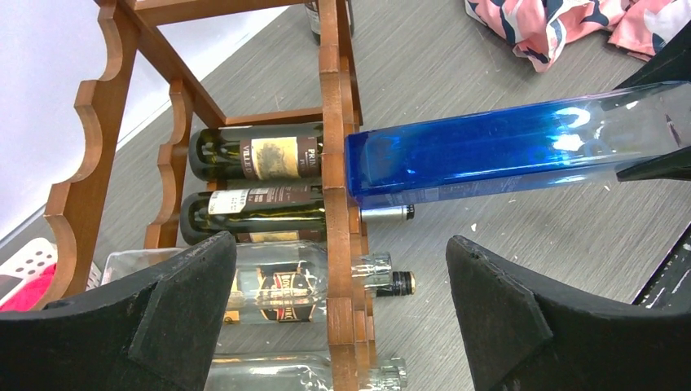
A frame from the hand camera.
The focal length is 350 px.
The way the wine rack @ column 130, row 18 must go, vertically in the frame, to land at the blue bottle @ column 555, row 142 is down.
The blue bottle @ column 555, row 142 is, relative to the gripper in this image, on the right.
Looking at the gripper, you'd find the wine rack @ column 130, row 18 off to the left in this shot.
